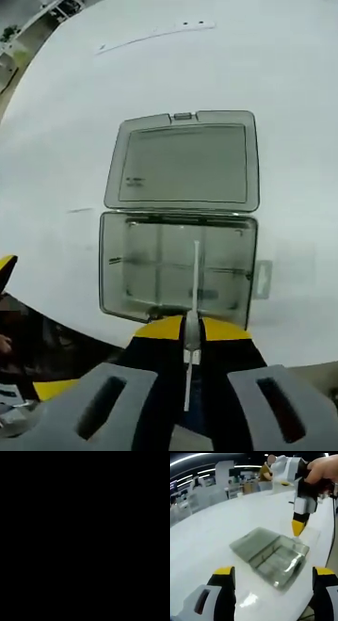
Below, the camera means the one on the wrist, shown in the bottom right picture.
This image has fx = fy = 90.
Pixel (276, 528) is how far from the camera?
About 0.423 m.
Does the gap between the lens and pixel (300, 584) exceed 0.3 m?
No.
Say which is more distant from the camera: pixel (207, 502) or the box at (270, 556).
Pixel (207, 502).
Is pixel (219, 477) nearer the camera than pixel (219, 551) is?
No.
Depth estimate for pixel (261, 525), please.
About 0.467 m.
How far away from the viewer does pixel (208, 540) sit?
About 0.418 m.
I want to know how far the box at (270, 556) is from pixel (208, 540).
About 0.328 m.
